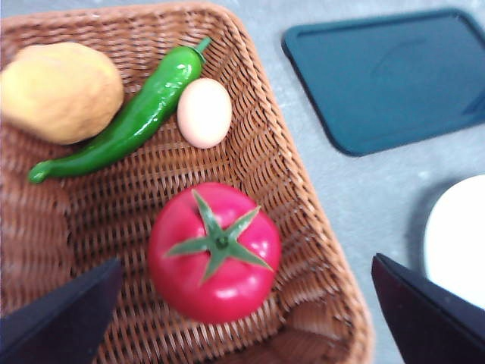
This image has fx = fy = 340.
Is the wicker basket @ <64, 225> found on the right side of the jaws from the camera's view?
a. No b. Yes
a
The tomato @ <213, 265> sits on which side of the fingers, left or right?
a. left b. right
a
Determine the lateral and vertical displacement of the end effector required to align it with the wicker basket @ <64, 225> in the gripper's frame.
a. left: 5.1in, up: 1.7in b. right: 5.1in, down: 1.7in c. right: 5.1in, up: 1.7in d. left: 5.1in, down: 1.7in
d
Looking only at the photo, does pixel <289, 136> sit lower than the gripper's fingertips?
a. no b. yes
a
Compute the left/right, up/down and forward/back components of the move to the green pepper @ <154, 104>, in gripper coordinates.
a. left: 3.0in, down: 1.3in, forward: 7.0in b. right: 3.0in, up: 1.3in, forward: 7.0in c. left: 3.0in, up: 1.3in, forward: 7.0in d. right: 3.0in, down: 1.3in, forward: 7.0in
c
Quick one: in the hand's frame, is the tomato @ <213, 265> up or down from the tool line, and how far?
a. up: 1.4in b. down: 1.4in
b
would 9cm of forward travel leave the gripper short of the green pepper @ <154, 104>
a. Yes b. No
a
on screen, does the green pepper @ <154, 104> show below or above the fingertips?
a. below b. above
b
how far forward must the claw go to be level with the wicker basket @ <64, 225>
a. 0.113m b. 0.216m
a
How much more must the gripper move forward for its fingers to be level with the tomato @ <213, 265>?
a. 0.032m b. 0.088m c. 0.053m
c
